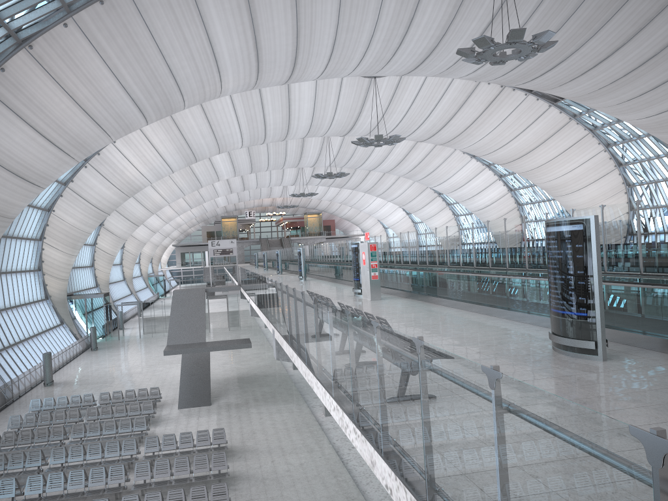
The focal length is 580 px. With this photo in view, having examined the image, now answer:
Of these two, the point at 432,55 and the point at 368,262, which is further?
the point at 432,55

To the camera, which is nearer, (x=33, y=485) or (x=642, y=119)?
(x=33, y=485)

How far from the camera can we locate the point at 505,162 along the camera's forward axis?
54353mm

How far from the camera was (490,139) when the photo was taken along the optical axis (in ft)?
166

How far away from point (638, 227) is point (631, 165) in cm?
4378

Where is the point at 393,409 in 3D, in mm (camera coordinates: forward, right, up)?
(4114, 425, -1134)

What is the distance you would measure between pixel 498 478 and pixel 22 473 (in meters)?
19.1

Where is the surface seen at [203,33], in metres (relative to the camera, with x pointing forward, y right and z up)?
(25.39, -5.74, 9.52)

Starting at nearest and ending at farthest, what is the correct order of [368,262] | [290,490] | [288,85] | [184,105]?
[290,490], [368,262], [184,105], [288,85]

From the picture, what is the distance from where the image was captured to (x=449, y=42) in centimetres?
3031

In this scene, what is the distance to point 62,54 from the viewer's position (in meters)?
23.2

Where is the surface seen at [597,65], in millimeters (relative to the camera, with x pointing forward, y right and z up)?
(32364, 14726, 10346)

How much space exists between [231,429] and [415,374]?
65.6 ft

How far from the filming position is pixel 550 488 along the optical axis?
2.16 m

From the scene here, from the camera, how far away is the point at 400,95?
45210 millimetres

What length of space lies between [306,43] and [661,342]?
24023 millimetres

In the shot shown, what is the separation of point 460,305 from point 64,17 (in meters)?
18.5

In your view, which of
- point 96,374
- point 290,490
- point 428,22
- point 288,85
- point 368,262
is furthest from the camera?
point 288,85

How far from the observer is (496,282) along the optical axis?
1251 centimetres

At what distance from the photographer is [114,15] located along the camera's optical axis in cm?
2289

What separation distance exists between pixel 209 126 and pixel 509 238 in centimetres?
3316

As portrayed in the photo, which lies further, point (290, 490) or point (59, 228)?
point (59, 228)

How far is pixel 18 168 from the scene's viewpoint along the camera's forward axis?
2623cm
